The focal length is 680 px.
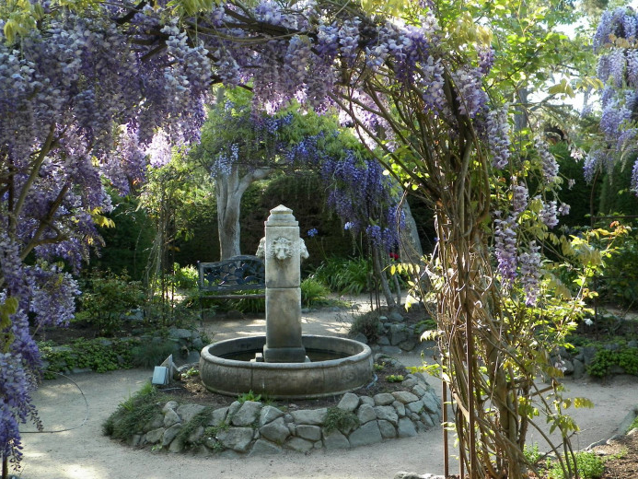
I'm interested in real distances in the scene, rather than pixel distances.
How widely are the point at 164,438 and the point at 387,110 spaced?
312cm

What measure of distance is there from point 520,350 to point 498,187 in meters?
0.73

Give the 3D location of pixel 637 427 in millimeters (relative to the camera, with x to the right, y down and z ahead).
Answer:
(2144, 1267, 4578)

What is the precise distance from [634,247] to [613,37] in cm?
283

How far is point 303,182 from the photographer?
1426 centimetres

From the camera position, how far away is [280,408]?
512 centimetres

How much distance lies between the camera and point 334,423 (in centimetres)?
494

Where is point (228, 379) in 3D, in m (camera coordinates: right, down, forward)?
(-0.72, 1.12, 5.49)

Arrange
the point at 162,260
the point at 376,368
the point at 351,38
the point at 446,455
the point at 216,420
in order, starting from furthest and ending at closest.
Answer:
the point at 162,260, the point at 376,368, the point at 216,420, the point at 446,455, the point at 351,38

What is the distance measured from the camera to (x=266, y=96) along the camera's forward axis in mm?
2870

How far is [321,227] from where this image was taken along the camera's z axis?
575 inches

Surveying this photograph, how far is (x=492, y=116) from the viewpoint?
107 inches

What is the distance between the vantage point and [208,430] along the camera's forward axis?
4909 mm

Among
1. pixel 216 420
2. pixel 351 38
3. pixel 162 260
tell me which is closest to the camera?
pixel 351 38

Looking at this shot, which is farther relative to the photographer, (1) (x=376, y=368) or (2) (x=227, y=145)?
(2) (x=227, y=145)

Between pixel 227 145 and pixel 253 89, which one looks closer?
pixel 253 89

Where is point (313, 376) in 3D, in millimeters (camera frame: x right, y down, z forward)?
(-43, 1067, 5341)

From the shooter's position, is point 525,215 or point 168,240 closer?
point 525,215

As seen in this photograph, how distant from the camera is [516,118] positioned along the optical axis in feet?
50.7

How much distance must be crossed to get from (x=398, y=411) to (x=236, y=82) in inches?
134

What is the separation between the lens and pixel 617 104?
701 cm

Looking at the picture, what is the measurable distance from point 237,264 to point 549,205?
7823mm

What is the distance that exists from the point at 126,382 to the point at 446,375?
4915 mm
